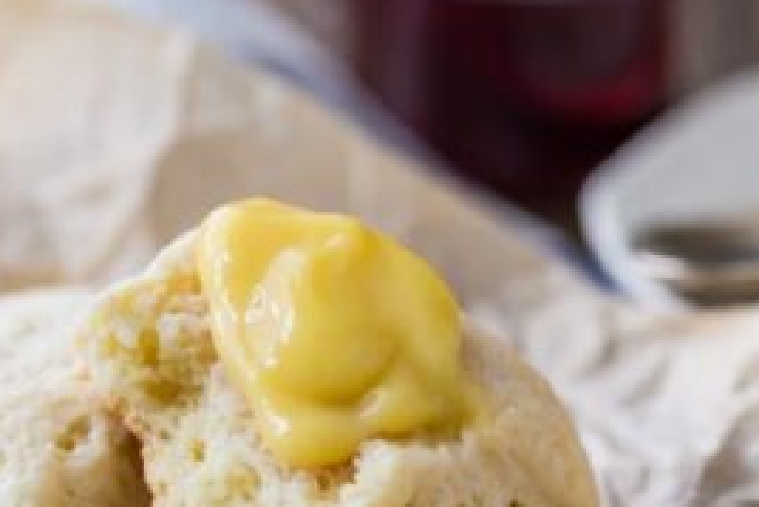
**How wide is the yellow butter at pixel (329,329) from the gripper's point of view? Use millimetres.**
Approx. 32 mm

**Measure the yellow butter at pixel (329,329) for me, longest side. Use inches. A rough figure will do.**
Approx. 2 in

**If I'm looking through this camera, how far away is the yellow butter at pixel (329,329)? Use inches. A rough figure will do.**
Approx. 19 in

